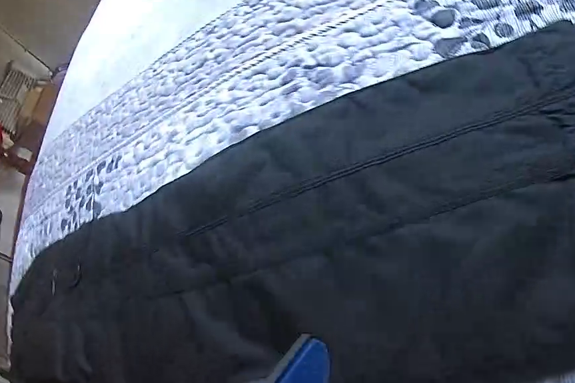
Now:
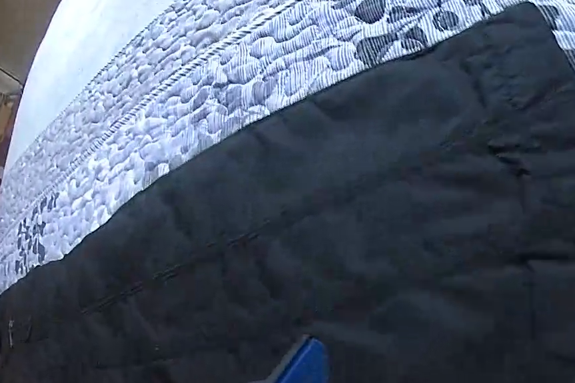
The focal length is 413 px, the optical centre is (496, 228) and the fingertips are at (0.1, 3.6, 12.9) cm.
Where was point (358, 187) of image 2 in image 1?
[445, 135]
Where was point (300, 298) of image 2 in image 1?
[396, 211]
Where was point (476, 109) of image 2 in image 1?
[531, 88]
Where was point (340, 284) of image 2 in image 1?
[430, 197]
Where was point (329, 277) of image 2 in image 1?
[422, 193]
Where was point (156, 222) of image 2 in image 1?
[250, 169]
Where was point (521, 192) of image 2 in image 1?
[563, 137]
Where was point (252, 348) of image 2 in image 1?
[347, 249]
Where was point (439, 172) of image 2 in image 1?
[504, 126]
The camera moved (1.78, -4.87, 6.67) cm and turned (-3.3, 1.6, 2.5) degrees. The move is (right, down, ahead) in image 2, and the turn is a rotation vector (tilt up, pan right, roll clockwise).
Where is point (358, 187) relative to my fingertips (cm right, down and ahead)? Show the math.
In image 1: (445, 135)
Lens distortion: small
Corrected for the turn = (445, 135) rotated by (3.3, -1.6, -2.5) degrees = (428, 112)
Disparity in y = 112 - 187 = -75 px
Pixels from centre = 112 - 228 = -116 px
Depth = (focal length * move down - pixels from centre * move ahead) / disparity = (413 * (-4.87) - (-116) * 6.67) / (-75) = (-2011.31 - (-773.72)) / (-75) = -1237.59 / (-75) = 16.5 cm
Right of the camera: about -5.7 cm
Down from the camera: about -1.7 cm
From the fingertips = (right, down, depth) - fingertips = (-5.7, -1.7, 16.5) - (0.1, 3.6, 12.9) = (-5.8, -5.3, 3.6) cm
Between the fingers? no
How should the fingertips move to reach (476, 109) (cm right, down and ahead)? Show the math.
In image 1: (531, 88)
Lens distortion: too large to triangulate
Depth by eye: about 15.7 cm
Right of the camera: about -0.8 cm
Down from the camera: about -4.7 cm
From the fingertips = (right, down, depth) - fingertips = (-0.8, -4.7, 15.7) - (0.1, 3.6, 12.9) = (-0.9, -8.3, 2.8) cm
Between the fingers? no
